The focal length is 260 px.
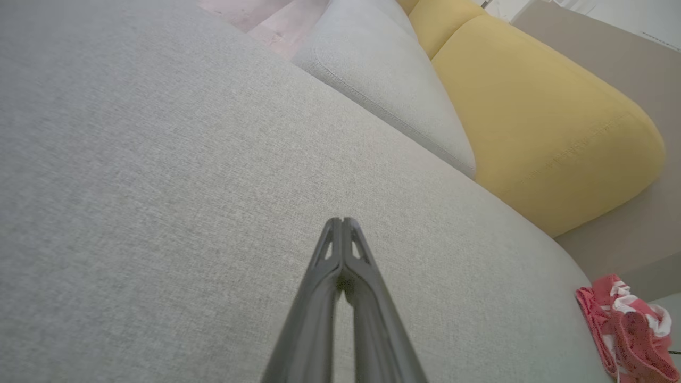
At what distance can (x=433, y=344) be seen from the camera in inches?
8.41

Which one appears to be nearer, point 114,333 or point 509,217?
point 114,333

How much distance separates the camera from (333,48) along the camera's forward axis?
599 mm

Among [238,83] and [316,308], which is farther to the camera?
[238,83]

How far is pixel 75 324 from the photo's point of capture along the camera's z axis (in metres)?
0.114

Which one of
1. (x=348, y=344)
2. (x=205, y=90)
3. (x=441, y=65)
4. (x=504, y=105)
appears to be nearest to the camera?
(x=348, y=344)

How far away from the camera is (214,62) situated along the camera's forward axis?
275 millimetres

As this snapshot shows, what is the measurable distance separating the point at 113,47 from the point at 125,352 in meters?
0.249

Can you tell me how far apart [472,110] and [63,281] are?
1.076m

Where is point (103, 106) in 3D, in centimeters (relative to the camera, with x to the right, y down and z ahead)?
(-16.9, -6.9, 17.7)

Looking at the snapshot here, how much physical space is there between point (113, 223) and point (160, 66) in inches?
6.53

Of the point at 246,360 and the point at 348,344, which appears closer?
the point at 246,360

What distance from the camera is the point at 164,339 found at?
0.129 metres

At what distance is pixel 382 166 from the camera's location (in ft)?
1.057

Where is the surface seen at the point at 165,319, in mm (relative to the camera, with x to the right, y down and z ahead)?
(-92, 62, 133)

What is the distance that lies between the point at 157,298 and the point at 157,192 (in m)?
0.067

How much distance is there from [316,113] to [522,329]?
0.348m

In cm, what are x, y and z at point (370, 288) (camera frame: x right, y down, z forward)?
(0.8, 2.3, 7.1)

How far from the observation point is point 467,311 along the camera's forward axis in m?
0.254

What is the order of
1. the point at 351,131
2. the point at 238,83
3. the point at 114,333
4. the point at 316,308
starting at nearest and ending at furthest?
the point at 316,308 → the point at 114,333 → the point at 238,83 → the point at 351,131

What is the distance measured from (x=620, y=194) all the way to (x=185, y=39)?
0.969 meters

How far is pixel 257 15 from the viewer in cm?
135.0

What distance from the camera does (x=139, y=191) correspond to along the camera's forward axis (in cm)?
15.7
